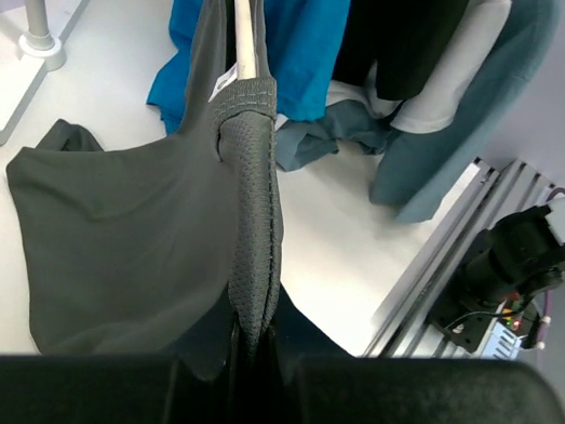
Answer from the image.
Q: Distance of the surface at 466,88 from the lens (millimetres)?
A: 472 mm
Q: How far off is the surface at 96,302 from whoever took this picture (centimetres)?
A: 43.1 cm
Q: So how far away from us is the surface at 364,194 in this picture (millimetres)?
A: 625 mm
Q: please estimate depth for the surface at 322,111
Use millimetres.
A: 422 mm
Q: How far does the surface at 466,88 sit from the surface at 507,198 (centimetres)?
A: 31.5 cm
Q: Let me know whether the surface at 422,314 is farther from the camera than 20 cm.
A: yes
